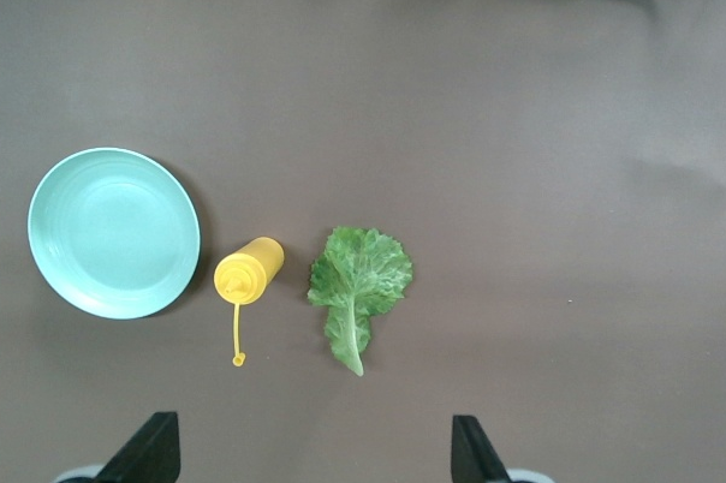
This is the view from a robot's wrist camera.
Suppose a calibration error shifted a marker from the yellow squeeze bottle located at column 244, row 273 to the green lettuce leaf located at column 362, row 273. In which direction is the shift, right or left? Right.
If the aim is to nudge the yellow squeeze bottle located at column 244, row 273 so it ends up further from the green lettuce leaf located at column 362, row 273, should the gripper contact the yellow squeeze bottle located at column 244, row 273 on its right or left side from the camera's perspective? Right.
